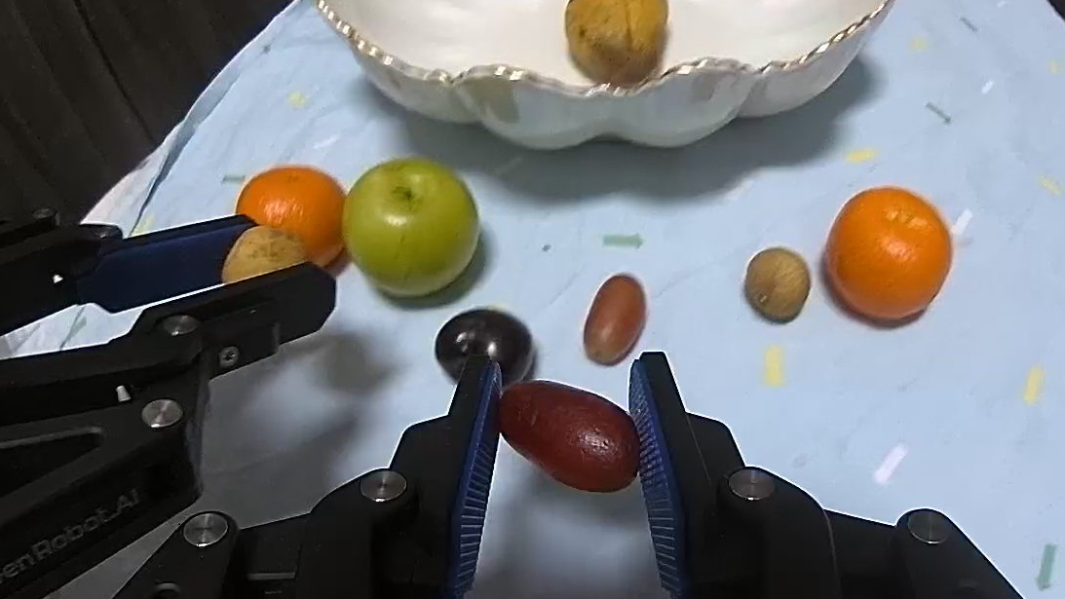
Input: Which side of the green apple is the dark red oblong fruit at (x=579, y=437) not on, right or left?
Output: Left
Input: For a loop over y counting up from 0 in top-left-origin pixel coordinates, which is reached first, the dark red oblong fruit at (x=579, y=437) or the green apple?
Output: The green apple
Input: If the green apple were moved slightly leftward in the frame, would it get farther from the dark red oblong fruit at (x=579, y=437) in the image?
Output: Yes
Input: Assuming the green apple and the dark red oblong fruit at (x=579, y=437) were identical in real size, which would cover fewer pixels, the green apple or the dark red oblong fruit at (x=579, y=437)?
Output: The green apple
